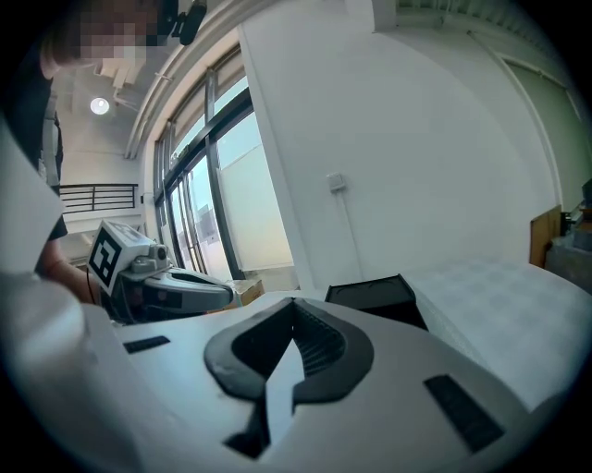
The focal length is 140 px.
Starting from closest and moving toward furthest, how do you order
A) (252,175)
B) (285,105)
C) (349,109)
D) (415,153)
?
(415,153) < (349,109) < (285,105) < (252,175)

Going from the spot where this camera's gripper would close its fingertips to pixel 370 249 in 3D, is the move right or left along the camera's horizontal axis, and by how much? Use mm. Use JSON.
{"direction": "right", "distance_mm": 408}

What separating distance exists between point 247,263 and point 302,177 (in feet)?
3.842

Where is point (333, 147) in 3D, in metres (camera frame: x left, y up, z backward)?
(-0.212, 0.488, -0.714)

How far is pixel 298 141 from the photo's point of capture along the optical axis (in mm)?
789

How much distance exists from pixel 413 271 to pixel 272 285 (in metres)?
1.327

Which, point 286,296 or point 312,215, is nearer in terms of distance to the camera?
point 286,296

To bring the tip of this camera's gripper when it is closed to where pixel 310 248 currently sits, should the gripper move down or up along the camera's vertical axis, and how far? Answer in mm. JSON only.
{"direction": "down", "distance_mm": 41}

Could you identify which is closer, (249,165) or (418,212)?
(418,212)

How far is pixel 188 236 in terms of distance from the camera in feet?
6.532

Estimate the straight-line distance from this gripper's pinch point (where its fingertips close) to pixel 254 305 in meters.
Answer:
0.615

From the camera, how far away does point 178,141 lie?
2.088 metres

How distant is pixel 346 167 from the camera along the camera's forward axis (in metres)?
0.703

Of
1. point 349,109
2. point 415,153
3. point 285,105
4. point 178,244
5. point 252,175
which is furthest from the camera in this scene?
point 178,244

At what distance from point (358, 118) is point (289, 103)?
49.9 centimetres

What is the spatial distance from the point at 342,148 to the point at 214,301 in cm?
86.2

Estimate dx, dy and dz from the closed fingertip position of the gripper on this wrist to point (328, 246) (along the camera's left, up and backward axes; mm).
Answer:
(-194, -26, -685)

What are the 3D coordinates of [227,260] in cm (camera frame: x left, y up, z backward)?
(85.9, -35.4, -161.0)

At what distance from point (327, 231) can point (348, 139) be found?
538mm

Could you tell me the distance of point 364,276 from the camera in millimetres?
726

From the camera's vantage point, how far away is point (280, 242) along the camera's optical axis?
4.292 feet

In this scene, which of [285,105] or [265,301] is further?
[285,105]

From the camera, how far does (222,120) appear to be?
1.385 meters

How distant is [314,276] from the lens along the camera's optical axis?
84.4cm

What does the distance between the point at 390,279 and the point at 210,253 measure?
207.6cm

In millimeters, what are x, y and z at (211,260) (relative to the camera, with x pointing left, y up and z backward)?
(1220, -410, -1805)

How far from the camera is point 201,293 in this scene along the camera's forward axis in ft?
0.408
